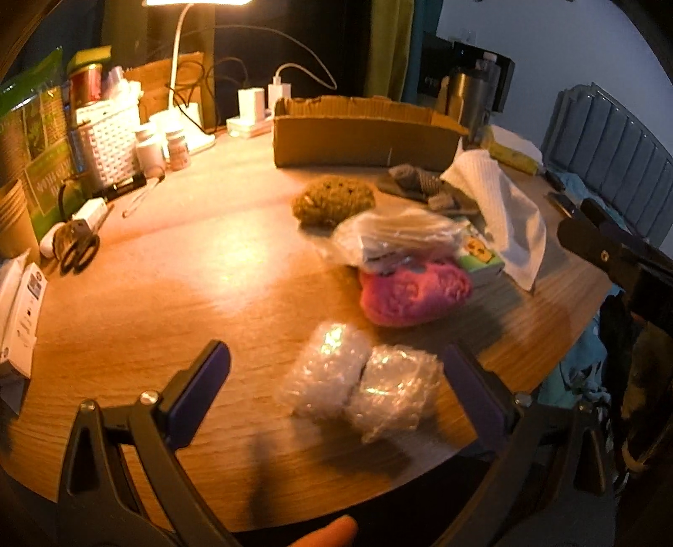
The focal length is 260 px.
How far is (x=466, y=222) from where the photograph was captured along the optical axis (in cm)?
20.5

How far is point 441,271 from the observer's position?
15.4 cm

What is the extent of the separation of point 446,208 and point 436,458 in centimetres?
19.5

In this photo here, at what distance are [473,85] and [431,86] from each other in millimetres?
1335

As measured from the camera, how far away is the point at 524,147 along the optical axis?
1.184 ft

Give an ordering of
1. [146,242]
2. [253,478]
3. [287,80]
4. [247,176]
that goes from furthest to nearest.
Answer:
[287,80], [247,176], [146,242], [253,478]

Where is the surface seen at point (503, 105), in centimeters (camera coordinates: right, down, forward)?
(122.0, -120.1, 126.5)

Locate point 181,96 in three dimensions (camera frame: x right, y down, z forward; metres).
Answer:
(-0.273, -0.312, 0.319)

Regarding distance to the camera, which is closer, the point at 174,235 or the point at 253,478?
the point at 253,478

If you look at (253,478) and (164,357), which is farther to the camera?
(164,357)

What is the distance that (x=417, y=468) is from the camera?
0.103 metres

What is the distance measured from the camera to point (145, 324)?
143 mm

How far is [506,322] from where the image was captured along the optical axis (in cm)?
16.7

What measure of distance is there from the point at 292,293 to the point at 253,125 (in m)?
0.340

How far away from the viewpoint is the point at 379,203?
25.8 cm

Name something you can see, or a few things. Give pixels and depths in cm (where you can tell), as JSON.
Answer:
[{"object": "white basket", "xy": [109, 135]}, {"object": "wooden table", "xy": [177, 295], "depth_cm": 16.3}, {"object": "brown sponge", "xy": [335, 202], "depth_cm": 20.7}]

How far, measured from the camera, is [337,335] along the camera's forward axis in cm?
11.9

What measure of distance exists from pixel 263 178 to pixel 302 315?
7.51 inches
